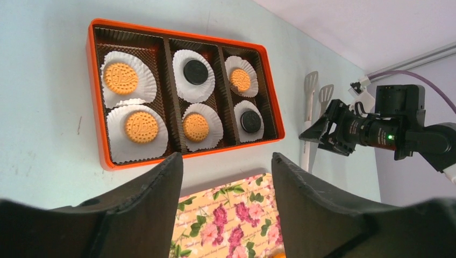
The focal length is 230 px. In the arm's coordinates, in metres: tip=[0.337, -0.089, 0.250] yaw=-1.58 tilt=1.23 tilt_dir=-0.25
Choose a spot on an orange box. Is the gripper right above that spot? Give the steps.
Orange box: pixel (118, 35)
Where the gripper would land: (137, 179)
Gap right in the picture ≈ -0.058 m
Gap up in the picture ≈ 0.202 m
Picture right, in the arm's axes = (cos(yaw), sin(yaw)) = (cos(-1.58), sin(-1.58)) = (-0.009, -1.000)
Picture up, in the arm's axes = (-sin(yaw), cos(yaw)) = (1.000, -0.009)
Move = gap right · picture right + gap up · picture up = -0.058 · (-0.009, -1.000) + 0.202 · (1.000, -0.009) = (0.203, 0.056) m
Target = tip + move = (0.337, -0.089) + (0.203, 0.056) = (0.540, -0.033) m
Distance to move = √(0.203² + 0.056²) = 0.211 m
Lined up (within 0.02 m)? 0.211 ≥ 0.02, so no
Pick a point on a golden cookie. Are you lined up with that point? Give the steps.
Golden cookie: pixel (121, 78)
Where the gripper would land: (137, 179)
Gap right in the picture ≈ -0.042 m
Gap up in the picture ≈ 0.147 m
Picture right, in the arm's axes = (cos(yaw), sin(yaw)) = (cos(-1.58), sin(-1.58)) = (-0.009, -1.000)
Picture up, in the arm's axes = (-sin(yaw), cos(yaw)) = (1.000, -0.009)
Move = gap right · picture right + gap up · picture up = -0.042 · (-0.009, -1.000) + 0.147 · (1.000, -0.009) = (0.147, 0.041) m
Target = tip + move = (0.337, -0.089) + (0.147, 0.041) = (0.484, -0.048) m
Distance to move = √(0.147² + 0.041²) = 0.153 m
Lined up (within 0.02 m)? 0.153 ≥ 0.02, so no
